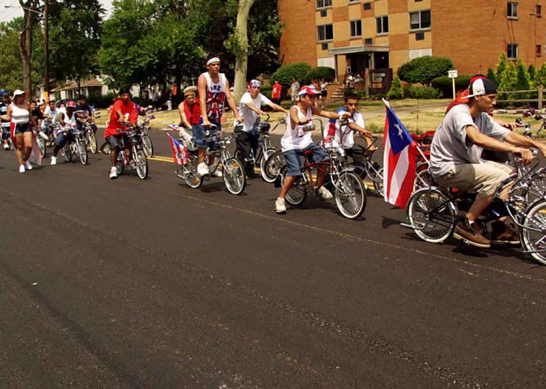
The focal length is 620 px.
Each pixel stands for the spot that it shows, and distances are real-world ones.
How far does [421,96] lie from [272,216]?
109 ft

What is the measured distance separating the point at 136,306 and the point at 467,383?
2895mm

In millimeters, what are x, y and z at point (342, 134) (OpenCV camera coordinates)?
(1056, -907, 9367)

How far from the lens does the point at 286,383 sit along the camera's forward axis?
3.94m

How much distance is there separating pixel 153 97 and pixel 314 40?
15.4m

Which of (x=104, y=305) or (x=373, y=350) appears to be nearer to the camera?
(x=373, y=350)

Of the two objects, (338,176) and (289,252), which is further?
(338,176)

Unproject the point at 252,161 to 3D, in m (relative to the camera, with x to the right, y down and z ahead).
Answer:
(-0.37, -0.60, 11.44)

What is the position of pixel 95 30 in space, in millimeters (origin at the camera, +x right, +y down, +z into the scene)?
(-19629, -18160, 68500)

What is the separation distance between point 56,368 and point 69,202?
6.60 meters

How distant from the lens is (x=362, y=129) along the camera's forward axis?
8.94 meters

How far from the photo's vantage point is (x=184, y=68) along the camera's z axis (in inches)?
2165

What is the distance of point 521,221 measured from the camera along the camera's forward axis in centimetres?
593

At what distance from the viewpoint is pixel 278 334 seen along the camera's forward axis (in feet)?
15.3

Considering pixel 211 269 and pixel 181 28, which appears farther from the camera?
pixel 181 28

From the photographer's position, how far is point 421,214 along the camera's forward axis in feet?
22.7

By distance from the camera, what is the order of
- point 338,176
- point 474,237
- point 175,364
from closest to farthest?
point 175,364
point 474,237
point 338,176

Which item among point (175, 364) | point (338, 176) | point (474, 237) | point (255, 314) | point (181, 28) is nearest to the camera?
point (175, 364)

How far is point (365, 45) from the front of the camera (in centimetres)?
4647

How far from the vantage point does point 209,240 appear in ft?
24.8

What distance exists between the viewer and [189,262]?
21.8ft

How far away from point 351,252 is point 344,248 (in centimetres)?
19

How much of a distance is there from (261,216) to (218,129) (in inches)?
102
